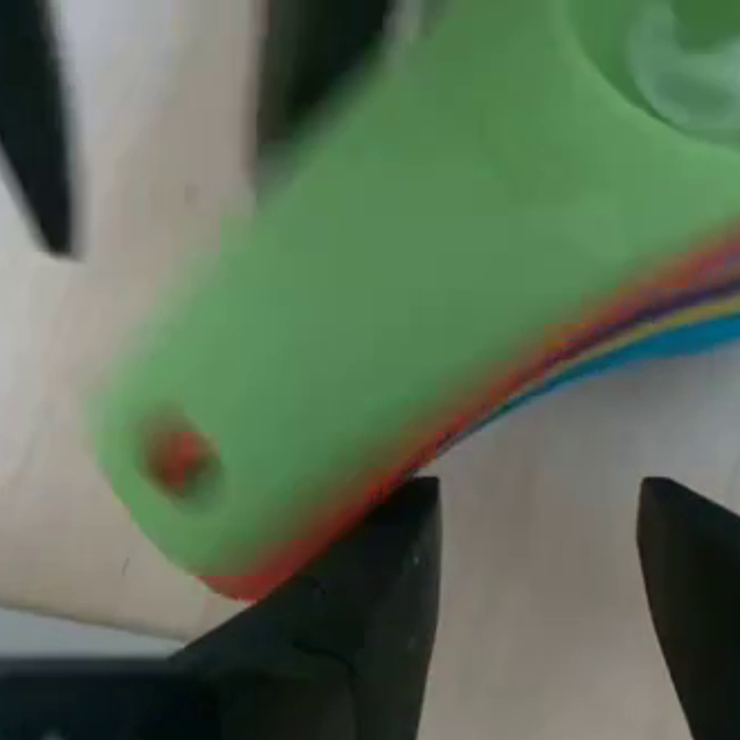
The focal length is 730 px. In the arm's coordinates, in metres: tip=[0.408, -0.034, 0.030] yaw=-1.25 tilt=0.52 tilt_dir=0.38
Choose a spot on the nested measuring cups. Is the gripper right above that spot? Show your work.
Nested measuring cups: at (698, 183)
Spot straight below the gripper: (532, 527)
Error right in the image ≈ 0.015 m
Error up in the image ≈ 0.038 m
Image right, in the arm's axes = (cos(yaw), sin(yaw)) = (cos(-1.25), sin(-1.25)) = (0.315, -0.949)
Image up, in the arm's axes = (-sin(yaw), cos(yaw)) = (0.949, 0.315)
Move = error right * image right + error up * image up = 0.015 * (0.315, -0.949) + 0.038 * (0.949, 0.315) = (0.041, -0.002) m
New position = tip + move = (0.408, -0.034) + (0.041, -0.002) = (0.449, -0.036) m
Distance to move = sqrt(0.041^2 + (-0.002)^2) = 0.041 m
Lined up (within 0.02 m)? 0.041 >= 0.02, so no
